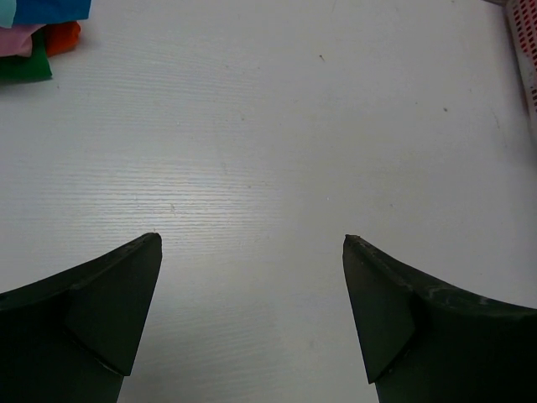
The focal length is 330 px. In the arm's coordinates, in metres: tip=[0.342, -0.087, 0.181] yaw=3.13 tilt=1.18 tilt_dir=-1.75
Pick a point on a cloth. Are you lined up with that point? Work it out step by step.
Cloth: pixel (15, 39)
Where the gripper would land if lowered vertically: (186, 266)
Gap right in the image ≈ -0.147 m
Gap up in the image ≈ 0.160 m
Image right, in the arm's axes = (cos(yaw), sin(yaw)) = (cos(3.13), sin(3.13)) = (-1.000, 0.012)
Image up, in the arm's axes = (-sin(yaw), cos(yaw)) = (-0.012, -1.000)
Move = gap right × image right + gap up × image up = -0.147 × (-1.000, 0.012) + 0.160 × (-0.012, -1.000) = (0.145, -0.162) m
Target = tip + move = (0.342, -0.087) + (0.145, -0.162) = (0.487, -0.249) m
Length of the move = √(0.145² + (-0.162)²) = 0.217 m
Lined up (within 0.02 m)? 0.217 ≥ 0.02, so no
